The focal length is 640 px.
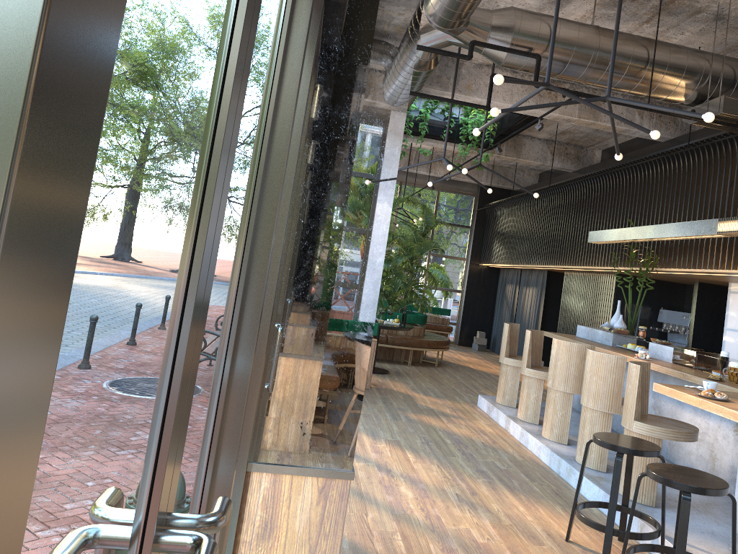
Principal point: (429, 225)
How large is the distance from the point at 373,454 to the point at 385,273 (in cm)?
672

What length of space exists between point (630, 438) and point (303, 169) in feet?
9.57

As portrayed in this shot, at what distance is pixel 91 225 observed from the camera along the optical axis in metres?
0.44

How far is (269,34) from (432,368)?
400 inches

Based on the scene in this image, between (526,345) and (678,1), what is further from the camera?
(526,345)

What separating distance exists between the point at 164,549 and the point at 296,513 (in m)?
1.62

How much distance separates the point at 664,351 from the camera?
6.45 m

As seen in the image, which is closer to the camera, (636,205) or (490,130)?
(636,205)

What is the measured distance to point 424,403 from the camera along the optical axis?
25.8ft

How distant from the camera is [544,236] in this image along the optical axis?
11.9 metres

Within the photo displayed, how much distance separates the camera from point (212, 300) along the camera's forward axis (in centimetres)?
111

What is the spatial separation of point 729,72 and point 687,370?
2.77 metres

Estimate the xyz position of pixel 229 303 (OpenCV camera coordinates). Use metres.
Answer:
(-0.44, 0.17, 1.39)

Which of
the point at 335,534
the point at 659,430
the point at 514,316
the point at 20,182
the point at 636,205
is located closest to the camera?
the point at 20,182

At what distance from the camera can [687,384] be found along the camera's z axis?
19.7ft

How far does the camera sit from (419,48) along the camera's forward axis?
5.32 meters

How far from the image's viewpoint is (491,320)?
15.9m

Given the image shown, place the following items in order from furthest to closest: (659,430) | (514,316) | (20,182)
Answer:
(514,316), (659,430), (20,182)

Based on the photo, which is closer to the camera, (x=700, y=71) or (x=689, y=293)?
(x=700, y=71)

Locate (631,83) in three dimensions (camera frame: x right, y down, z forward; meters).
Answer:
(1.86, -1.31, 5.89)

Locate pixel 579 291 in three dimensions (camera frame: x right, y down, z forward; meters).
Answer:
(2.62, 1.15, 11.26)

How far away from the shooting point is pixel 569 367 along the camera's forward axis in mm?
6165

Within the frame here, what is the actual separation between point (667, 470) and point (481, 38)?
3.77 meters
